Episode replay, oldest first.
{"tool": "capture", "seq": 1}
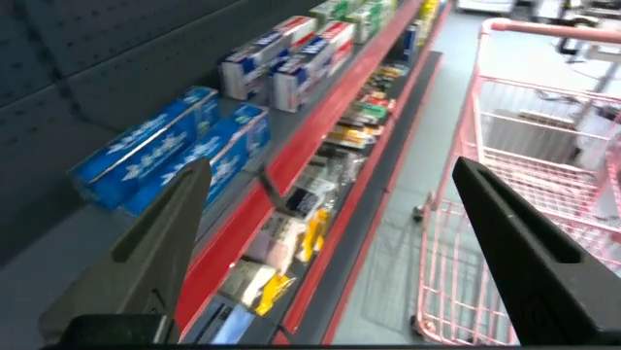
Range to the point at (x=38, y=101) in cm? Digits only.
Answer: 41.1
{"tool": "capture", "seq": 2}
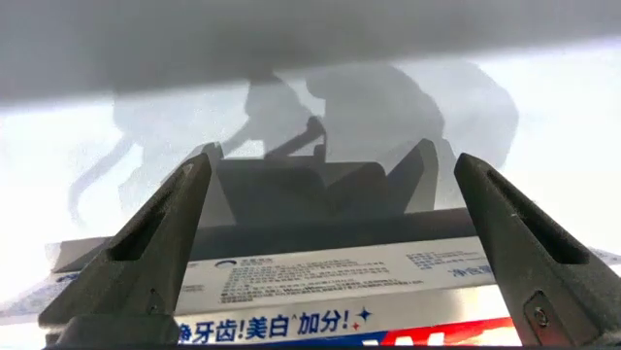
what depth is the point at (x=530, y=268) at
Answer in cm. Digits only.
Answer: 8.4
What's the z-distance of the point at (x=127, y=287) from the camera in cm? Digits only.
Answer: 7.2
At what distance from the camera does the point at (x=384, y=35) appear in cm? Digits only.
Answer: 14.2
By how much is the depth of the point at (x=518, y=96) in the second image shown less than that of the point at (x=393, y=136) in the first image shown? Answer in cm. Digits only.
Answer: 148.4
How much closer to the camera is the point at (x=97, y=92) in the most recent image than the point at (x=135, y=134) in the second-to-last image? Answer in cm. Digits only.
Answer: 20.3
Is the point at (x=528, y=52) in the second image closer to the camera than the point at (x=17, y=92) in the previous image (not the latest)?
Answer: yes
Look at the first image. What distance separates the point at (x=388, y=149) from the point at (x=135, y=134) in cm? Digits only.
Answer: 136.6
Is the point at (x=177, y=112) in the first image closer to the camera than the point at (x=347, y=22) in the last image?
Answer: no
